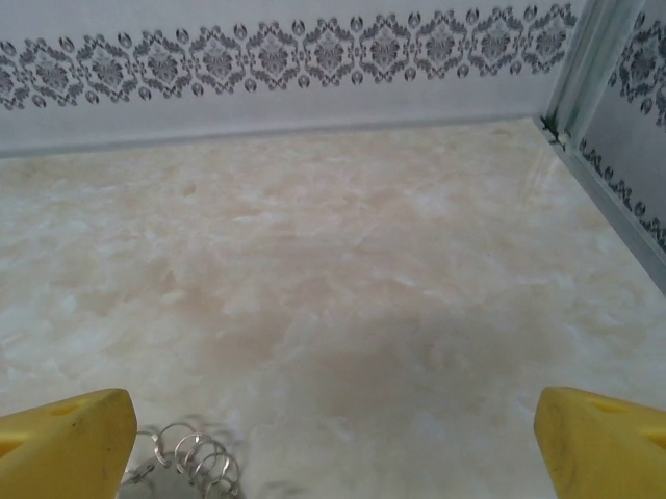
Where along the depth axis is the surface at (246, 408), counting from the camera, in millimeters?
250 mm
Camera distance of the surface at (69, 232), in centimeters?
36.7 cm
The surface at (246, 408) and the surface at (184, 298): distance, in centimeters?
10.3 cm
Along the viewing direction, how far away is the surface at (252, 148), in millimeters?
447 mm
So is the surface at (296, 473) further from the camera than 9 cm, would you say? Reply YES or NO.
YES
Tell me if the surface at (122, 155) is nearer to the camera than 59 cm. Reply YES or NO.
YES
